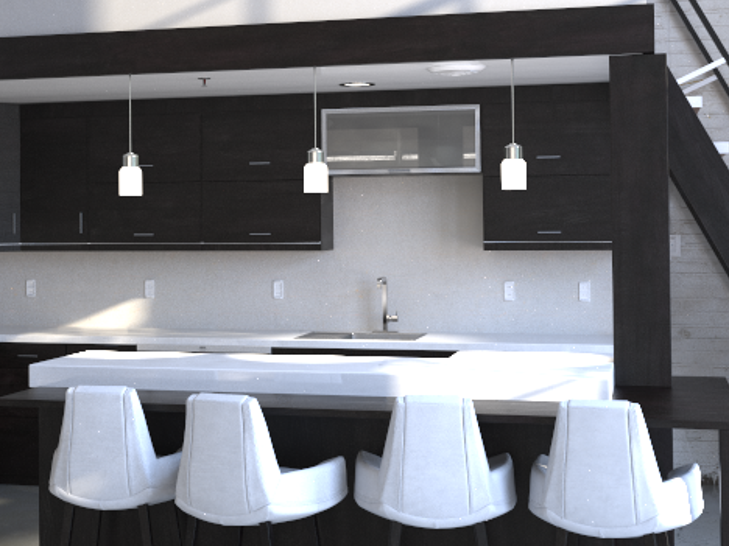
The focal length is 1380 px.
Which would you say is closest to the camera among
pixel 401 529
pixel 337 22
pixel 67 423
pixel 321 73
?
pixel 67 423

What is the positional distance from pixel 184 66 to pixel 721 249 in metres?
3.03

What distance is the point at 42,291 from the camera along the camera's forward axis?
8.65 m

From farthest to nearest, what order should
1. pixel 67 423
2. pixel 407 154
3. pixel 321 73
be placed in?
1. pixel 407 154
2. pixel 321 73
3. pixel 67 423

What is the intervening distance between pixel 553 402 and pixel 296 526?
110cm

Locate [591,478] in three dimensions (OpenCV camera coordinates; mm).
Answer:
(725, 660, 4616)

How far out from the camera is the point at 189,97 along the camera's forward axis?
319 inches

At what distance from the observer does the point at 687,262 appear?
27.2 ft

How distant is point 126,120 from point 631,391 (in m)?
3.86

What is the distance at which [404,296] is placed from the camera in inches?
323

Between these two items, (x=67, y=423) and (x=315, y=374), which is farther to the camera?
(x=315, y=374)

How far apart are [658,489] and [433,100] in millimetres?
3631

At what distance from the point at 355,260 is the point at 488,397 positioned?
3.13 metres

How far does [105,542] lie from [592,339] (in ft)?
10.4

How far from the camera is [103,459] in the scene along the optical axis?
16.2 feet

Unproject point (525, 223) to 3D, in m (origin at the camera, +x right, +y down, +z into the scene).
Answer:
(0.88, -0.28, 7.73)

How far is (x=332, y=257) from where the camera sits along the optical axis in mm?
8286

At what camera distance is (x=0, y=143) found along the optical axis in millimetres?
8226

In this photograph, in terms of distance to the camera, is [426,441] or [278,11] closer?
[426,441]

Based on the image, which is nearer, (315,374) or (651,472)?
(651,472)

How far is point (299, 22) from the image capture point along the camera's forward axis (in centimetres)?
587

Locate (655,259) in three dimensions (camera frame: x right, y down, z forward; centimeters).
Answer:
(115, -6, 564)

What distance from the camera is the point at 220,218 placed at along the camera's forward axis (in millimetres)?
8067
